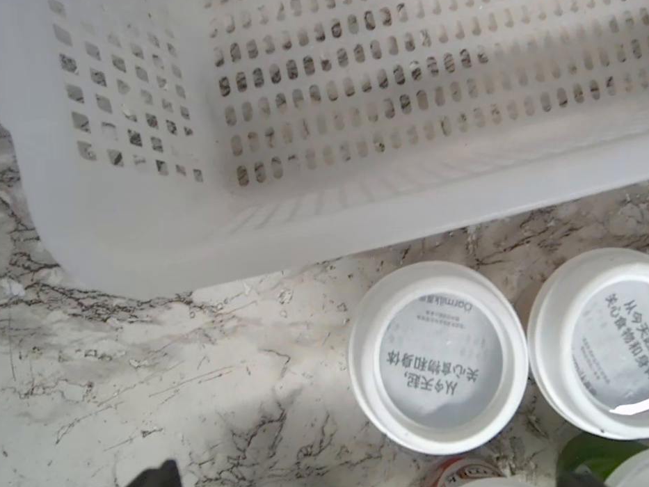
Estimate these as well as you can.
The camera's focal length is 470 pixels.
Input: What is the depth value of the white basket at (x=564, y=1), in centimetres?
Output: 26.5 cm.
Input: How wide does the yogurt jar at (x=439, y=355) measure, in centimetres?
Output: 6.8 cm.
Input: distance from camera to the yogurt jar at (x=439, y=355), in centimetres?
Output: 18.9 cm.
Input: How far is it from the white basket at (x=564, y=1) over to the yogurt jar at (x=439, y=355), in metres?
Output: 0.203 m.
